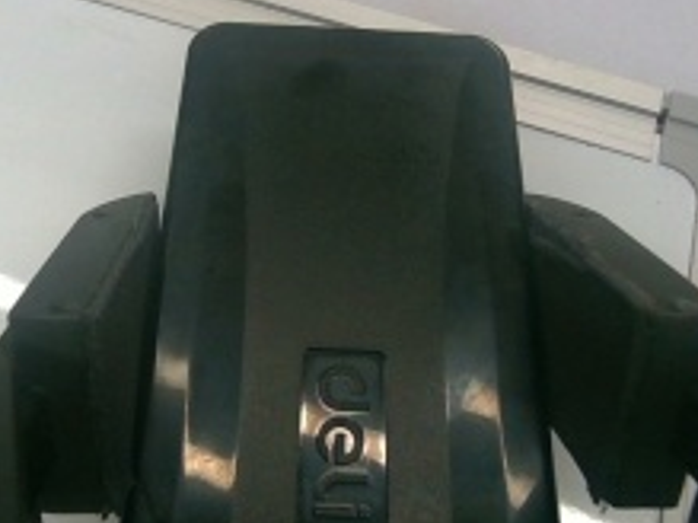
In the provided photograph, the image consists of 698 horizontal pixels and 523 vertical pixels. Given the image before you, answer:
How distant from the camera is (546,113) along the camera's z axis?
142mm

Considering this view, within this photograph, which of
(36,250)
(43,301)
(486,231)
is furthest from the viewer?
(36,250)

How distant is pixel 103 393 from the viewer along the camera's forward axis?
0.069 m

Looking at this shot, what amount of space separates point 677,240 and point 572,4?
0.220 feet

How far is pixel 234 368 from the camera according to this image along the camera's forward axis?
79 millimetres

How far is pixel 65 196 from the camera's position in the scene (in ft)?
0.405

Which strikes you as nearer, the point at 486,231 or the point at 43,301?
the point at 43,301

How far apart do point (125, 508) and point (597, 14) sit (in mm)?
150

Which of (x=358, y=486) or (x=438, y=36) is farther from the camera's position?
(x=438, y=36)

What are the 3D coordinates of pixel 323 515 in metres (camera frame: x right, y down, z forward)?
(-0.003, 0.026, 0.072)

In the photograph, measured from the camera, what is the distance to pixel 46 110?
0.131 meters

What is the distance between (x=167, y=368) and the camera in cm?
8.0

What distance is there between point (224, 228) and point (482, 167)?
0.036 meters

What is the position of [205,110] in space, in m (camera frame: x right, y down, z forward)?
(-0.020, -0.021, 0.097)

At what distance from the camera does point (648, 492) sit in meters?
0.079

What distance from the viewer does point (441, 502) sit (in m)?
0.074

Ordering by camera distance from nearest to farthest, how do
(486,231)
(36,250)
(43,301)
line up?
(43,301) → (486,231) → (36,250)

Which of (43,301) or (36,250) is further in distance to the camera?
(36,250)

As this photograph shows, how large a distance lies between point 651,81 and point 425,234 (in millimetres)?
97

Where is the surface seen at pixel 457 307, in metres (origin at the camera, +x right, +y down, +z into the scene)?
(0.013, 0.006, 0.085)

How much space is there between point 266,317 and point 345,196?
20 millimetres

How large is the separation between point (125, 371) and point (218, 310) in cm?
1.3

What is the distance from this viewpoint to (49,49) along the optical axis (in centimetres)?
13.7
